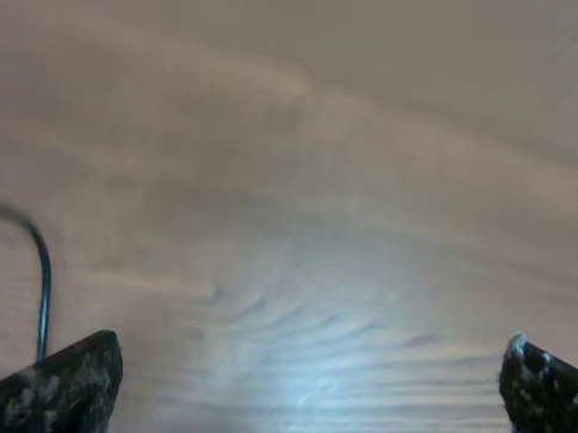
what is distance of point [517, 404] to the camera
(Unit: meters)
I'd estimate 0.085 m.

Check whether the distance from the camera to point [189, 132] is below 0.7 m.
yes

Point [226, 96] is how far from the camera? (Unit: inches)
The depth is 16.0 in.

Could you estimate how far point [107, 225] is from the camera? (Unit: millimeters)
It's roughly 322 mm from the lens.

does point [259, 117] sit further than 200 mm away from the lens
yes

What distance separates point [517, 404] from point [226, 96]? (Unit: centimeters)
It comes to 37.9 cm.

